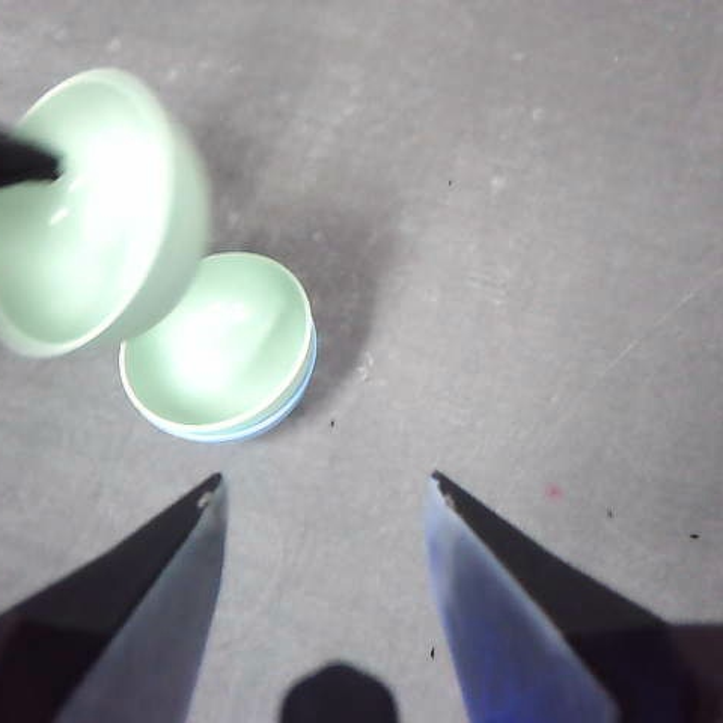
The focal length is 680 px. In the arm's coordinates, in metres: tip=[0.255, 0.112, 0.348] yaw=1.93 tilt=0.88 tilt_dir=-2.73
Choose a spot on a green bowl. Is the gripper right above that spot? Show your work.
Green bowl: at (86, 256)
Going straight down, the gripper lands at: (349, 662)
Offset right in the picture ≈ -0.153 m
Offset up in the picture ≈ 0.206 m
Picture right, in the arm's axes = (cos(yaw), sin(yaw)) = (cos(1.93), sin(1.93)) = (-0.352, 0.936)
Picture up, in the arm's axes = (-sin(yaw), cos(yaw)) = (-0.936, -0.352)
Move = offset right × picture right + offset up × picture up = -0.153 × (-0.352, 0.936) + 0.206 × (-0.936, -0.352) = (-0.139, -0.216) m
Target = tip + move = (0.255, 0.112) + (-0.139, -0.216) = (0.116, -0.104) m
Length of the move = √((-0.139)² + (-0.216)²) = 0.257 m
Lined up (within 0.02 m)? 0.257 ≥ 0.02, so no
